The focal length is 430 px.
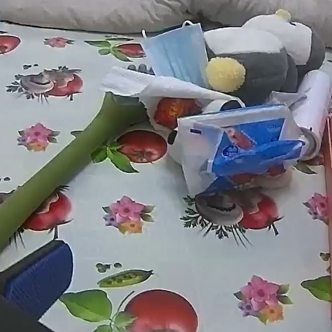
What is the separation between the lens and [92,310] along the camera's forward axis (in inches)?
15.35

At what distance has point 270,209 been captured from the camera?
0.52m

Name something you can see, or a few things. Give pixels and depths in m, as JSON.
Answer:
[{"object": "fruit-print sheet", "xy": [76, 188], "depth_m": 0.510}, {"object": "white lint roller", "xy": [311, 109], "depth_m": 0.604}, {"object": "long green stick", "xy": [42, 182], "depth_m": 0.480}, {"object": "blue face mask", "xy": [178, 52], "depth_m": 0.608}]

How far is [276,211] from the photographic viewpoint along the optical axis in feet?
1.69

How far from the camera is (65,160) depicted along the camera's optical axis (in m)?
0.51

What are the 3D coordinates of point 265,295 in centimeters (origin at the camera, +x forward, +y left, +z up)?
(42.0, -10.1, -13.5)

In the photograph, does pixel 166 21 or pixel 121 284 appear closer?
pixel 121 284

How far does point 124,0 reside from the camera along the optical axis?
0.82m

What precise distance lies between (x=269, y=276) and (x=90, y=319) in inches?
7.62

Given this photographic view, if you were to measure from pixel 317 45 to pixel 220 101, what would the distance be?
276 mm

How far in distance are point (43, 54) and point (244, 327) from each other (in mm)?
565

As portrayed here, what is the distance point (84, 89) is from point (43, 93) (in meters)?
0.07

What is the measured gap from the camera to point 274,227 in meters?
0.49

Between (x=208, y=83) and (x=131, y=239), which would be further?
(x=208, y=83)

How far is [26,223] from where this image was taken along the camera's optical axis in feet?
1.51

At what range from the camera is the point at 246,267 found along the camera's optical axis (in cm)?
44.7

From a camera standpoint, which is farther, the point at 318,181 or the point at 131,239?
the point at 318,181

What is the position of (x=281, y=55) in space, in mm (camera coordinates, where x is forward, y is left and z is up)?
(629, -178, 173)
